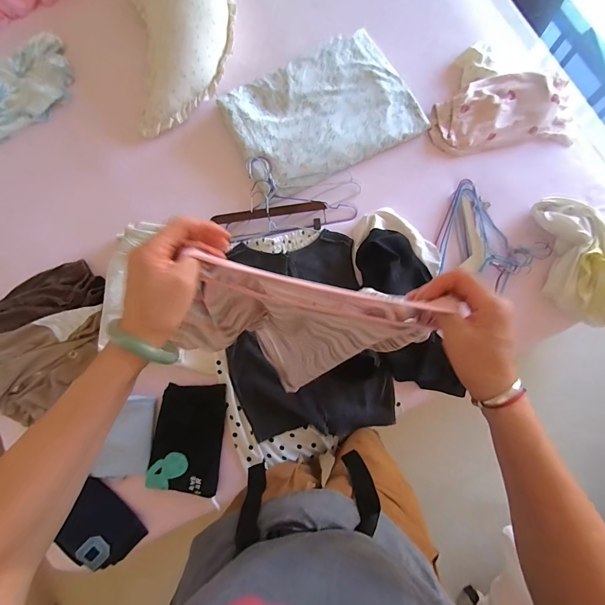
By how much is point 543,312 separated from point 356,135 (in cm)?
66.4

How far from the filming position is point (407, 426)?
4.866ft

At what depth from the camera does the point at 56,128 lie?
3.279ft

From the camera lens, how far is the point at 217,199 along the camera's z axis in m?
0.98

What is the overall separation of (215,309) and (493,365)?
298 millimetres

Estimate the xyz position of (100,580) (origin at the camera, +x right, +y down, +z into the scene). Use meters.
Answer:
(-0.726, 0.993, 1.217)

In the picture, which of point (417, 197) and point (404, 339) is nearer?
point (404, 339)

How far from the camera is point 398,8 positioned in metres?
1.02

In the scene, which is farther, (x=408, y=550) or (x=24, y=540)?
(x=408, y=550)

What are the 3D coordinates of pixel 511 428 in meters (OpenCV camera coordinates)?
(0.176, 0.106, 0.290)

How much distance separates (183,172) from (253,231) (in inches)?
11.99

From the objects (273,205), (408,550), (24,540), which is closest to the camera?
(24,540)

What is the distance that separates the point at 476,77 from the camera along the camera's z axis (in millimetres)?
963

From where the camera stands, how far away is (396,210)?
935 millimetres

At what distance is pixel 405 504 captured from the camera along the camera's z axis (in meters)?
0.55

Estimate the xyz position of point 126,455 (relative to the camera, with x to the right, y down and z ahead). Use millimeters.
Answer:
(-419, 364, 806)

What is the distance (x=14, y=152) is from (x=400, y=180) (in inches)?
43.88

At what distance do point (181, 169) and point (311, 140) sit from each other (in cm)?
38.9

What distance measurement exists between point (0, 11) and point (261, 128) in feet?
3.03

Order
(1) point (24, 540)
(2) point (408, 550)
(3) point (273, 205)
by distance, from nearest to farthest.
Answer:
(1) point (24, 540) < (2) point (408, 550) < (3) point (273, 205)

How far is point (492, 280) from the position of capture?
2.936 ft

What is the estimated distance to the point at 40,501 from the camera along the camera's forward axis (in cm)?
26.5

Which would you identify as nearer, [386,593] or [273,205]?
[386,593]
